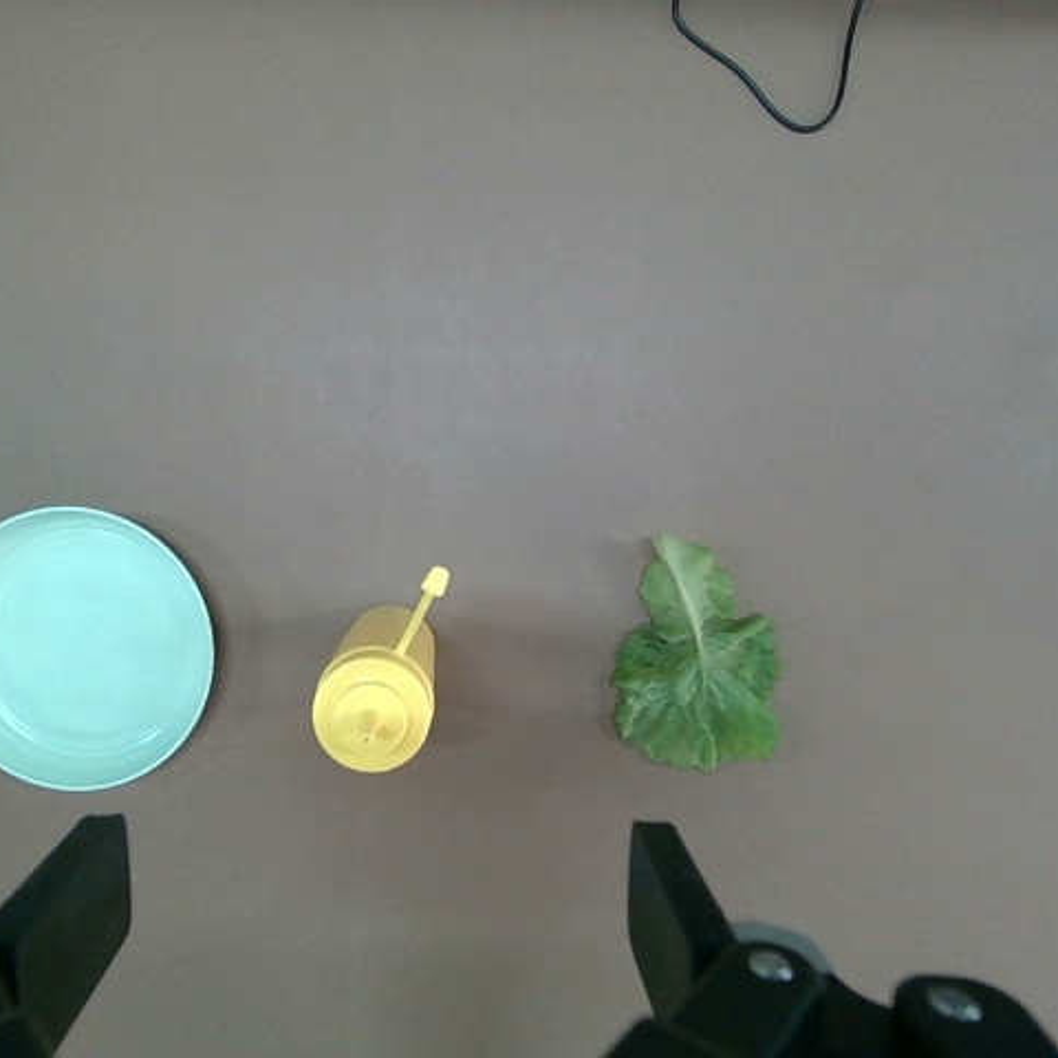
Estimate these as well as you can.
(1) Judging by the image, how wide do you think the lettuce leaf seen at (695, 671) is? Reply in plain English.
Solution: Probably around 0.107 m.
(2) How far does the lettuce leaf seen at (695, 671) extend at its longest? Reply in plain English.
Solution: Estimated 0.153 m.
